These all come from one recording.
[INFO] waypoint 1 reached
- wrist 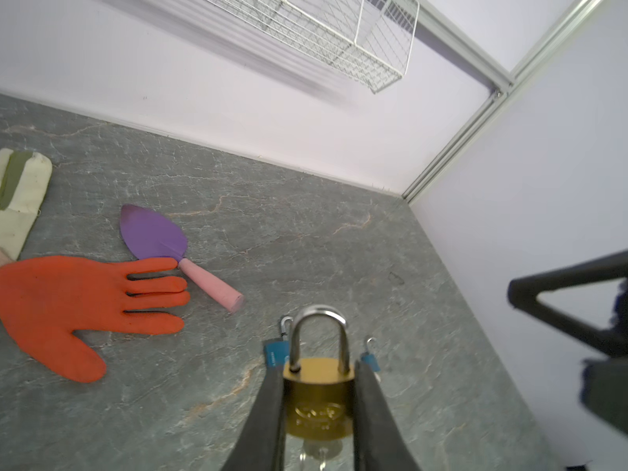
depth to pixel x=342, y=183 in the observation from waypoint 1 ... 75.3 cm.
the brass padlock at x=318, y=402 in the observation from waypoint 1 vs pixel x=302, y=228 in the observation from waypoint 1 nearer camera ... The brass padlock at x=318, y=402 in the observation from waypoint 1.
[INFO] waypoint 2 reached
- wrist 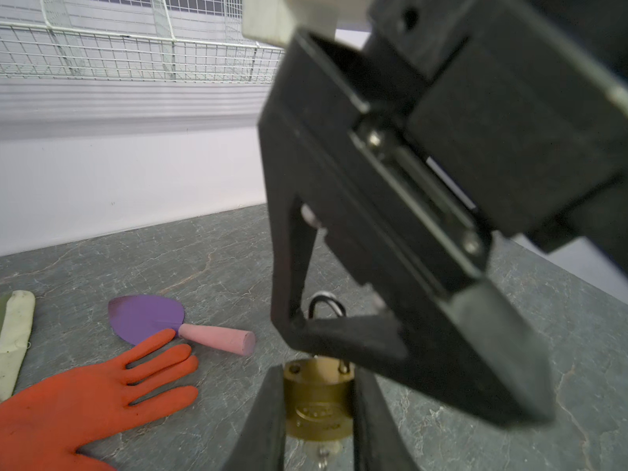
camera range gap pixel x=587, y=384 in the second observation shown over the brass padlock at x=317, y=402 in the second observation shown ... 26.4 cm.
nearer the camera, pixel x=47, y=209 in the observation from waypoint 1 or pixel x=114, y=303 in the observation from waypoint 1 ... Pixel x=114, y=303 in the observation from waypoint 1.
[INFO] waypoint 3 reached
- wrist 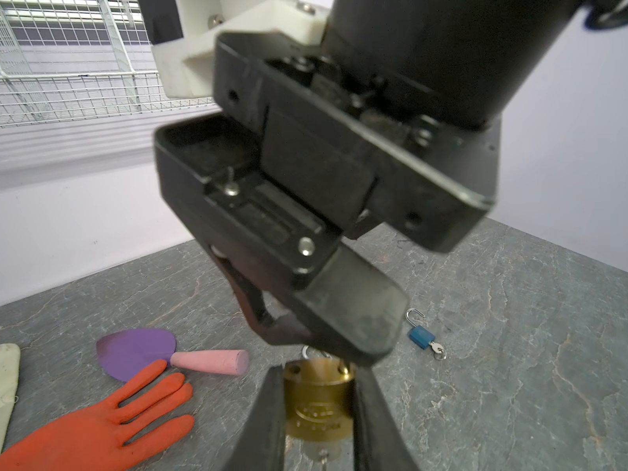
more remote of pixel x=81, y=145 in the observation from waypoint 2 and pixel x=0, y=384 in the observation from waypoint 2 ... Pixel x=81, y=145 in the observation from waypoint 2.
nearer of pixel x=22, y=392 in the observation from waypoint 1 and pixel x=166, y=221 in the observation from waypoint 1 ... Pixel x=22, y=392 in the observation from waypoint 1.
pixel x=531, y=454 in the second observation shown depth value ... 27.3 cm.
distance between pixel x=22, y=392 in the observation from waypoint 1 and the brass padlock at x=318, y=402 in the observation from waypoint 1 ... 32.7 cm.
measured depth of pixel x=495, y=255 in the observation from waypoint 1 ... 69.1 cm.
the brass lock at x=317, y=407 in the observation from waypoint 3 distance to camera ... 8.8 cm.
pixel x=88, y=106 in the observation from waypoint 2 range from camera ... 44.2 cm.
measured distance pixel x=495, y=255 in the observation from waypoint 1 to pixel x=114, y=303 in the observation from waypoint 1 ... 79.8 cm.
